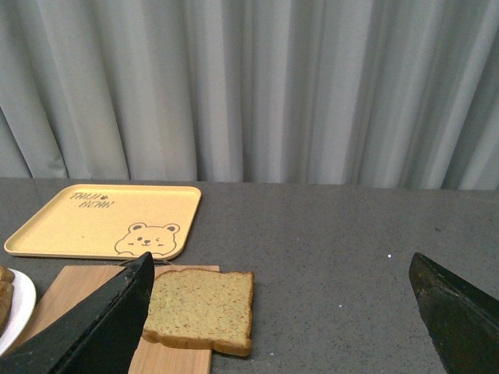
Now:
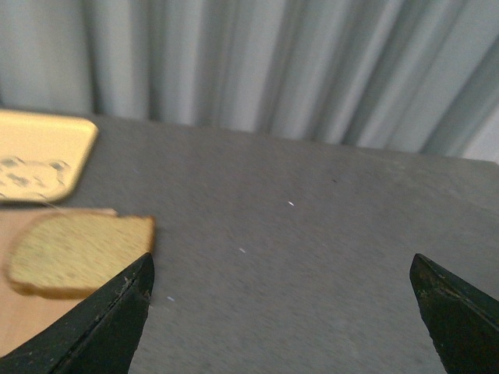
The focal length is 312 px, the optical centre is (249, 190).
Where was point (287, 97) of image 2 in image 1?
[374, 147]
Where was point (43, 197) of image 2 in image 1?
[162, 256]
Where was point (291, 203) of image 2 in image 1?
[389, 256]
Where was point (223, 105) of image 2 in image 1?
[311, 162]
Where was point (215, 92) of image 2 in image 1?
[302, 151]
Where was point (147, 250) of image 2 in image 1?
[249, 304]
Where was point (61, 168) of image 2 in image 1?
[175, 230]
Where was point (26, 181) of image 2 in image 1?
[150, 243]
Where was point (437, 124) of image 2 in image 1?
out of view
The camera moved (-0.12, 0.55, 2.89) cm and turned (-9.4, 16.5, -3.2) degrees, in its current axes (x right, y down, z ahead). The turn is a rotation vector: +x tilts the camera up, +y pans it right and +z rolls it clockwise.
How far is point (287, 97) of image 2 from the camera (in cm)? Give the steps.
Same point in image 1: (374, 147)
Lens distortion: small
Corrected for the turn = (374, 147) rotated by (9.4, -16.5, 3.2) degrees = (284, 102)
Disparity in y = 102 - 97 = 5 px, too small to triangulate
Depth by eye ≈ 71.8 cm
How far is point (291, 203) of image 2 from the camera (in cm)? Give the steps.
Same point in image 1: (389, 256)
Lens distortion: small
Corrected for the turn = (389, 256) rotated by (9.4, -16.5, 3.2) degrees = (287, 205)
Disparity in x = 287 - 291 = -4 px, too small to triangulate
Depth by eye ≈ 54.0 cm
